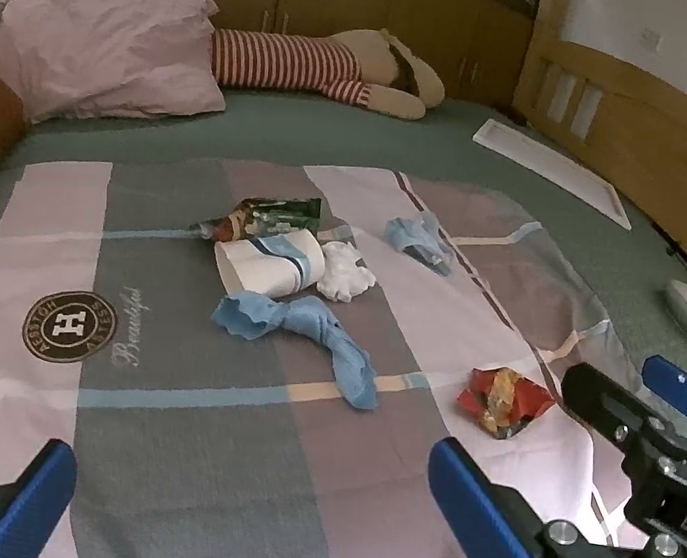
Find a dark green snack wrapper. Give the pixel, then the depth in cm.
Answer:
(268, 216), 42.1 cm

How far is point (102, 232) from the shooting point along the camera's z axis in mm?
394

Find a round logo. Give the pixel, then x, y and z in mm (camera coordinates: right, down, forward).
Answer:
(68, 327), at (-217, 36, 290)

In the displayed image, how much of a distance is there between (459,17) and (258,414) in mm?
1608

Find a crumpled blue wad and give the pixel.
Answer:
(419, 240)

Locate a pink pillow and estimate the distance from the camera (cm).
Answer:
(107, 56), 63.4 cm

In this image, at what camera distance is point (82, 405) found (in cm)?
24.5

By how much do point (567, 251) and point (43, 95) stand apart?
95.7 cm

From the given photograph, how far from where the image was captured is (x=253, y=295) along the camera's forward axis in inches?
13.01

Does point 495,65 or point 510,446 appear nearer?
point 510,446

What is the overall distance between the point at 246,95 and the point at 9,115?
53.6 centimetres

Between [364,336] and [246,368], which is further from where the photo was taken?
[364,336]

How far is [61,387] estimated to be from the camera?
249mm

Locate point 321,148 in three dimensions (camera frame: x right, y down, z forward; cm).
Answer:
(-3.1, -22.3, 71.4)

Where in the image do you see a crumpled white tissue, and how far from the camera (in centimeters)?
[345,278], 40.0 centimeters

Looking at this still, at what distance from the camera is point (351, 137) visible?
80.3 centimetres

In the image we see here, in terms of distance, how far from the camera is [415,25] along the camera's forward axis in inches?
52.37

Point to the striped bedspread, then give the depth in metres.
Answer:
[170,431], 0.254 metres

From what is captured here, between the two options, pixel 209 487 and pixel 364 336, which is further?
pixel 364 336

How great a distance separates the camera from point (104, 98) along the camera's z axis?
2.059ft

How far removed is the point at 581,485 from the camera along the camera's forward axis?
29.7 cm

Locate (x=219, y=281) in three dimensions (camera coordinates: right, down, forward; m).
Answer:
(-0.113, 0.002, 0.383)

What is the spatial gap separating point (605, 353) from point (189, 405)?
488 millimetres
